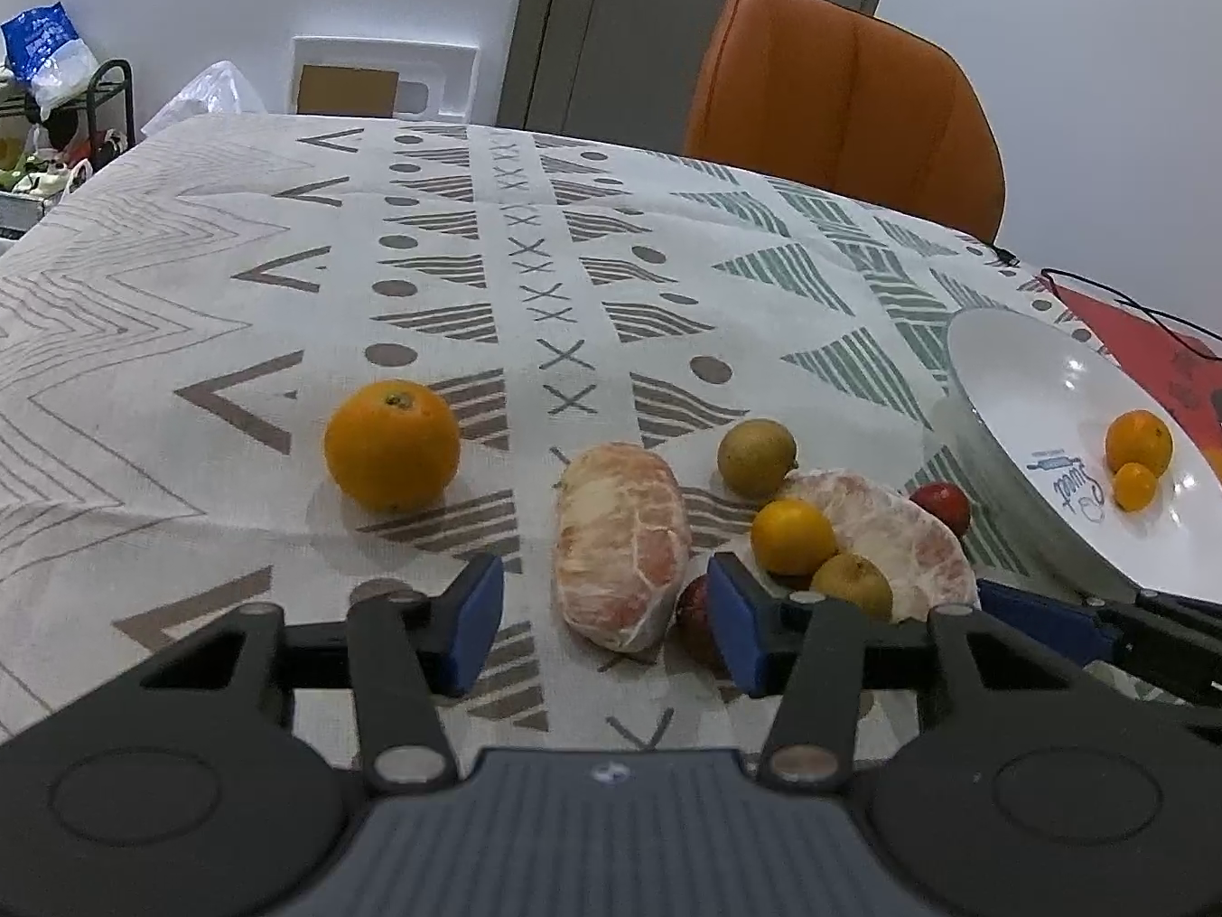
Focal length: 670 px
Q: How wide should I open the fingers to get around the peeled pomelo wedge in inches? Tell me briefly.
A: Around 1.5 inches, I'd say.
Q: For the peeled pomelo wedge and the orange chair, which is farther from the camera? Tell me briefly.
A: The farther one is the orange chair.
